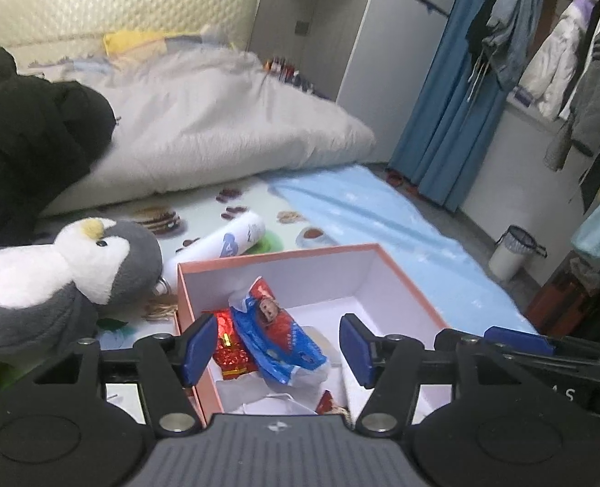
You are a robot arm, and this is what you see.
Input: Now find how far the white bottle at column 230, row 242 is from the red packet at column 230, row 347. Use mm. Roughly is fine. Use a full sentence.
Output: The direct distance between the red packet at column 230, row 347 and the white bottle at column 230, row 242 works out to 178 mm.
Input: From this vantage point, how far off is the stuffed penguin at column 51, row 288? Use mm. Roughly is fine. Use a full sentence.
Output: The distance from the camera to the stuffed penguin at column 51, row 288 is 317 mm.
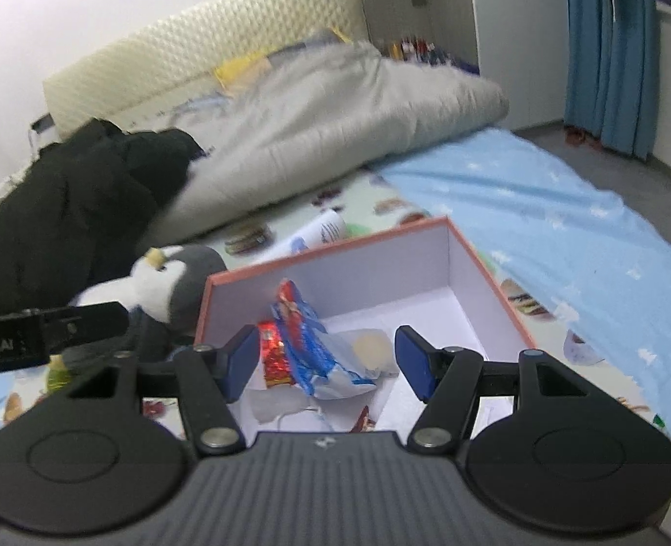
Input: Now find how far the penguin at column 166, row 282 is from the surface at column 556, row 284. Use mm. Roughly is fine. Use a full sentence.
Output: The direct distance between the surface at column 556, row 284 and the penguin at column 166, row 282 works out to 538 mm.
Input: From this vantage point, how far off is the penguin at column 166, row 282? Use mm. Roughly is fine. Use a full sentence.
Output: The distance from the camera to the penguin at column 166, row 282 is 461 mm.
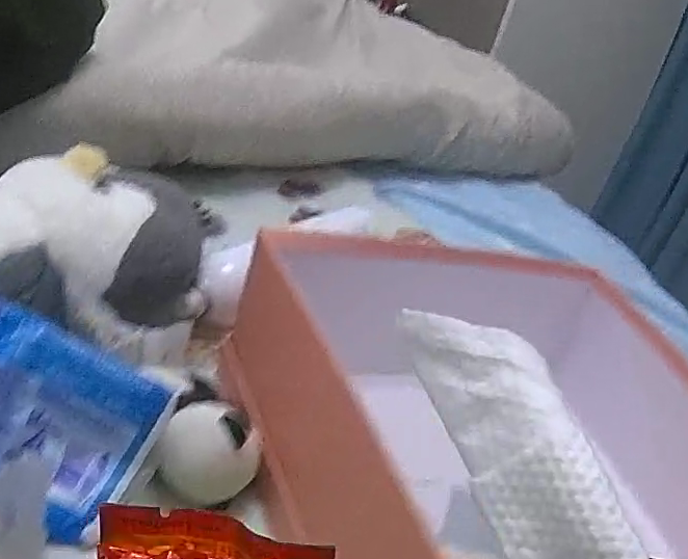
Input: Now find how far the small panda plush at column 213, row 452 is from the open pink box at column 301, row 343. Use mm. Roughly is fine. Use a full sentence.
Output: The direct distance between the open pink box at column 301, row 343 and the small panda plush at column 213, row 452 works out to 76 mm.
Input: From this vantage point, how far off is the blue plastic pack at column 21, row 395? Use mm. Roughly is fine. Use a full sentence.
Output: The distance from the camera to the blue plastic pack at column 21, row 395 is 369 mm.
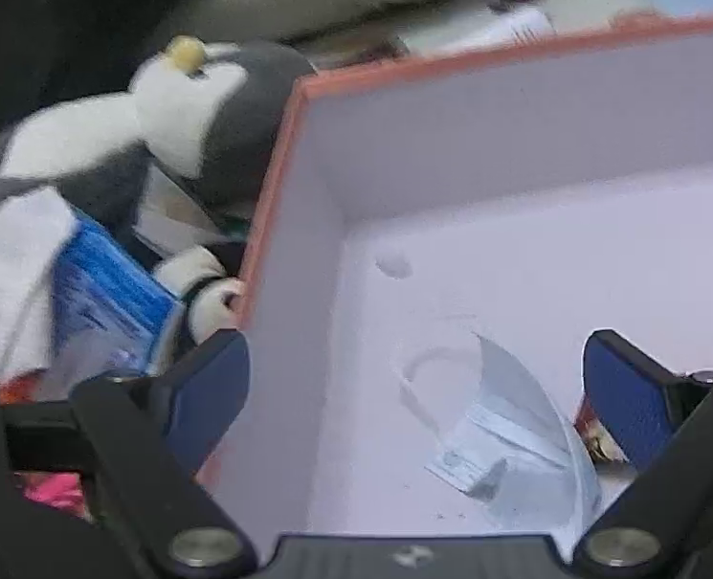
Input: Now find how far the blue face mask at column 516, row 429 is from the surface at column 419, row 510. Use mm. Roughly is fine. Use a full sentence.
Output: The direct distance between the surface at column 419, row 510 and the blue face mask at column 516, row 429 works out to 62 mm.
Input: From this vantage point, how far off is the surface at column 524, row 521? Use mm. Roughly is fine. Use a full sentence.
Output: The distance from the camera to the surface at column 524, row 521 is 306 mm.
